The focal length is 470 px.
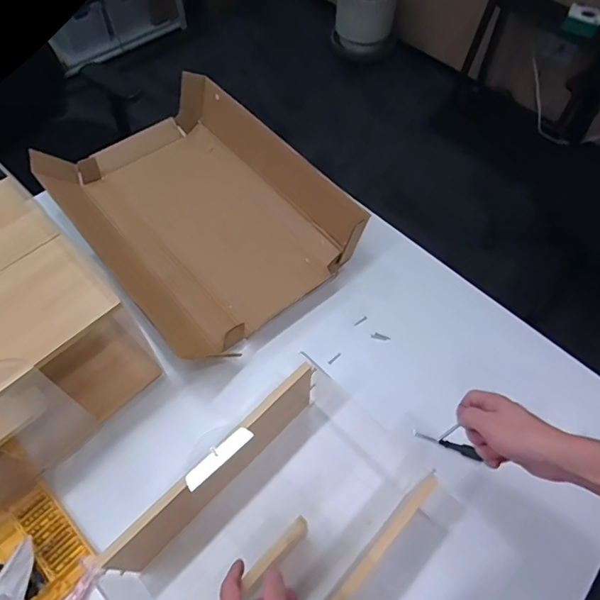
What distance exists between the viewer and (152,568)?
2.106ft

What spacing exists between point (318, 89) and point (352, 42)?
24.6cm

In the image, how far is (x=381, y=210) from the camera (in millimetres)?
1921

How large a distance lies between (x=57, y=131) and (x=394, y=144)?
1.195 m

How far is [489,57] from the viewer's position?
1.812 meters

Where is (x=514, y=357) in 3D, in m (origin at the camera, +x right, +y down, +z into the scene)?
(0.371, 0.099, 0.805)

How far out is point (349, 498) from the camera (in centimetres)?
69.5

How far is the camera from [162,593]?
629mm

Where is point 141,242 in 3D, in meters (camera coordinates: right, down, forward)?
(-0.311, -0.112, 0.913)

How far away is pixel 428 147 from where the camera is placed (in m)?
1.706

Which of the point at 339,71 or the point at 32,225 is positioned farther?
the point at 339,71

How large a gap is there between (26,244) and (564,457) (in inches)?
26.30

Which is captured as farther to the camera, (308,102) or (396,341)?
(308,102)

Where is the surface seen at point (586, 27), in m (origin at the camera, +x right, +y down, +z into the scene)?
(0.862, -0.820, 1.400)

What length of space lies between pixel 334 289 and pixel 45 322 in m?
0.481

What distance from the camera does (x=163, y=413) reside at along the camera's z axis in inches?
29.97

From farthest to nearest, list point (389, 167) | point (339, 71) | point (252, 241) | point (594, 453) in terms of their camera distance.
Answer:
point (339, 71) → point (389, 167) → point (252, 241) → point (594, 453)

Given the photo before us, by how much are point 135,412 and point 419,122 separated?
1.512 meters

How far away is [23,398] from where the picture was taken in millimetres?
595

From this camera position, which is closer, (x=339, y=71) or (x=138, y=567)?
(x=138, y=567)

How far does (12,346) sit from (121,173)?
55.6 centimetres

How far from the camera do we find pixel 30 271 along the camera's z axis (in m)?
0.594

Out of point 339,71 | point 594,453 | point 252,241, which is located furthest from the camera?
point 339,71
